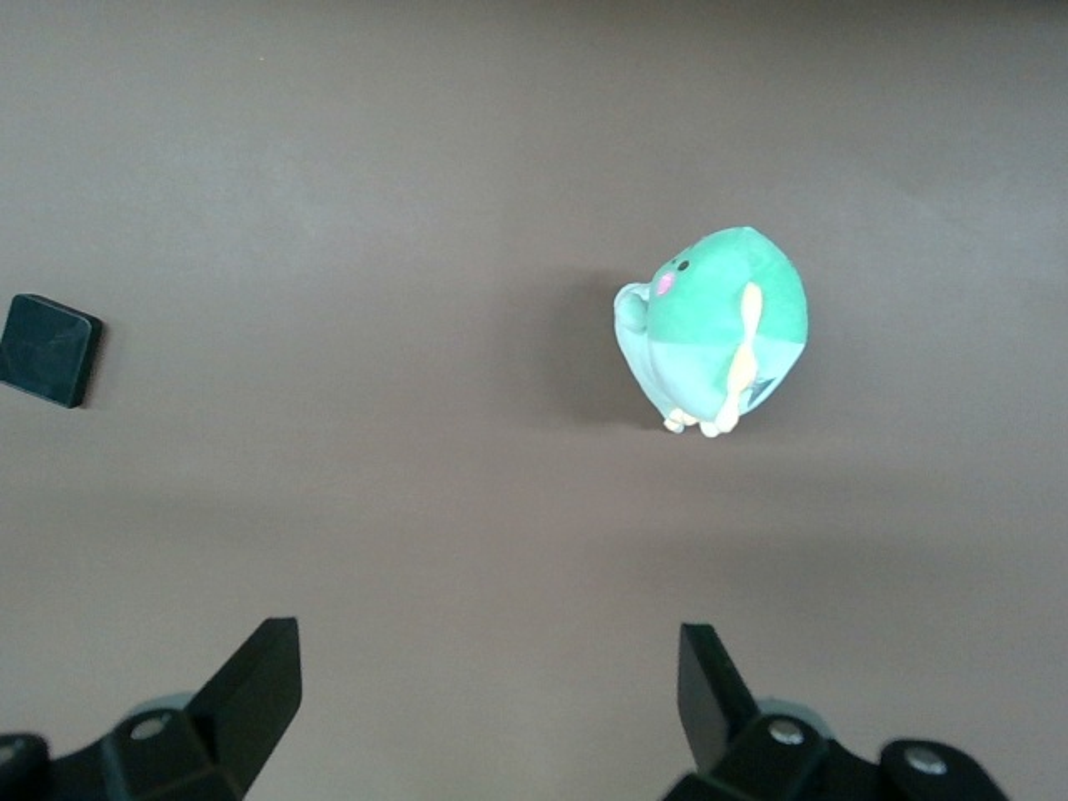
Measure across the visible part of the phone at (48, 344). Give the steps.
Real size ~ 8.8 cm
Opposite edges: (32, 395), (62, 305)
Apparent size = sqrt((62 - 32)**2 + (395 - 305)**2) = 95 px
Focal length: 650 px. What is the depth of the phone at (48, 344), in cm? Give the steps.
Distance from the camera = focal length * real size / apparent size = 650 * 8.8 / 95 = 60.2 cm
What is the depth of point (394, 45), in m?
0.546
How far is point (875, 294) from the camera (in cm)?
56.9
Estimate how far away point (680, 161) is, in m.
0.556
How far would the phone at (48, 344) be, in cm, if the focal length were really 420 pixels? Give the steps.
Distance from the camera = focal length * real size / apparent size = 420 * 8.8 / 95 = 38.9 cm
